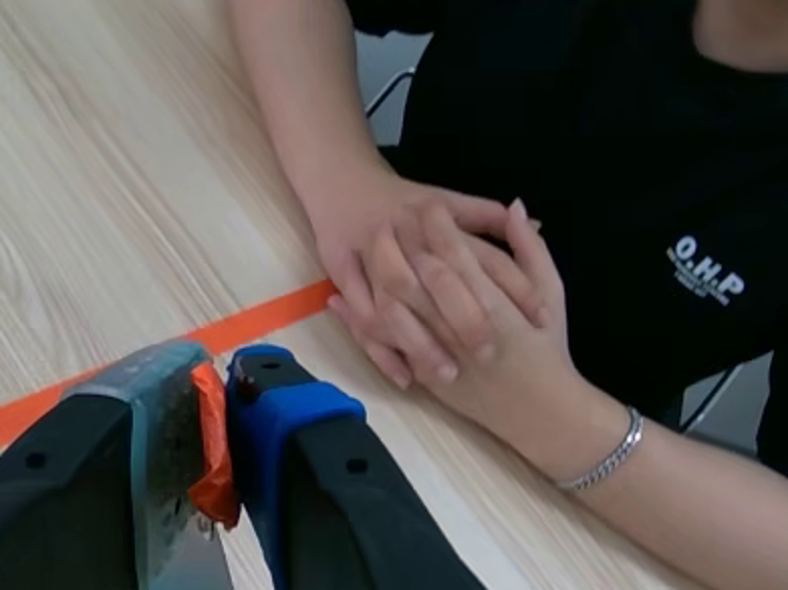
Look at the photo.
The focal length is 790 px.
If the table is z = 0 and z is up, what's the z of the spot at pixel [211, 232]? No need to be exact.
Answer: 0 cm
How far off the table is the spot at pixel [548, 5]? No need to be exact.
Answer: 15 cm
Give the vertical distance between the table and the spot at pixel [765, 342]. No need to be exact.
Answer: 7 cm
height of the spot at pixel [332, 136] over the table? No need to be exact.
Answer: 4 cm
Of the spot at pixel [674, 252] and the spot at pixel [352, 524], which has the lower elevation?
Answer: the spot at pixel [674, 252]
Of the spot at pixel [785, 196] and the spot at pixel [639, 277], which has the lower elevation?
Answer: the spot at pixel [639, 277]
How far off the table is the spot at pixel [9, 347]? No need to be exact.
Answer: 0 cm
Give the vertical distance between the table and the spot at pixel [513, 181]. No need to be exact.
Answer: 5 cm
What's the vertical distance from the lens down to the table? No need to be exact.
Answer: 37 cm
